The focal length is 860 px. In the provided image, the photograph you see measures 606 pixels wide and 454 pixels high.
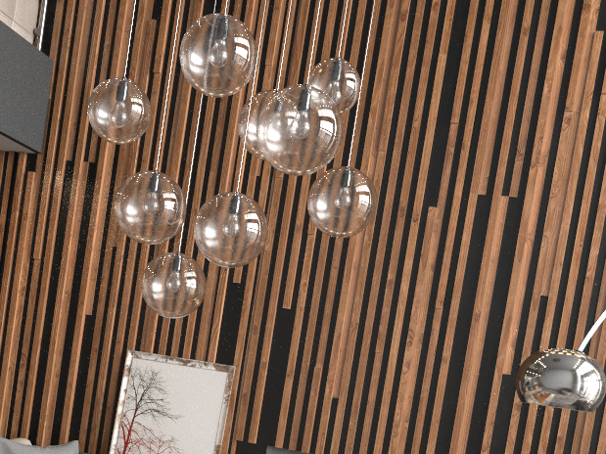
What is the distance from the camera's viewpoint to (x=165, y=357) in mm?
5271

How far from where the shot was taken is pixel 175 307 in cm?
305

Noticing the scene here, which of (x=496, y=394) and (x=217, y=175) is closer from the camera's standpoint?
(x=496, y=394)

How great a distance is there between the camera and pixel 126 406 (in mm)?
5245

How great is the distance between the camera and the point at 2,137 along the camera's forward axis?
5.46m

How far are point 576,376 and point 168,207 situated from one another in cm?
156

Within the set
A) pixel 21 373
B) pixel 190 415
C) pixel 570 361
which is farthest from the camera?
pixel 21 373

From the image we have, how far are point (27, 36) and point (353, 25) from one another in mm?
2071

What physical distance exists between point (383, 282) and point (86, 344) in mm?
1946

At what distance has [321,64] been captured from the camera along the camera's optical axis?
2.77m

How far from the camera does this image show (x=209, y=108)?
5.54 m

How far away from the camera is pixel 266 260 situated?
17.3ft

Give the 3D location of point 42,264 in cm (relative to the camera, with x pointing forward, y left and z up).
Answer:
(564, 172, -23)

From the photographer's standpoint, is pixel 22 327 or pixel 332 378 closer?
pixel 332 378

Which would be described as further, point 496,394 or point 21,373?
point 21,373

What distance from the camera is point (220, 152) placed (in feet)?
18.0

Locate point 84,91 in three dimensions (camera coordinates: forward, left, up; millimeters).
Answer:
(5750, 1413, 862)

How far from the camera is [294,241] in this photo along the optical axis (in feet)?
17.2

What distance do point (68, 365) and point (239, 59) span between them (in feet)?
11.5

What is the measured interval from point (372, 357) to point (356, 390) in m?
0.21

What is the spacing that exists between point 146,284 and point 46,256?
9.13 ft

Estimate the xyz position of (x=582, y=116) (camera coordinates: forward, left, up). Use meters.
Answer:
(5.02, -1.49, 0.56)

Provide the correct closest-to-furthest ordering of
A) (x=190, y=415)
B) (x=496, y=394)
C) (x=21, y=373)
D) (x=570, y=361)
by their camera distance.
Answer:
(x=570, y=361) < (x=496, y=394) < (x=190, y=415) < (x=21, y=373)
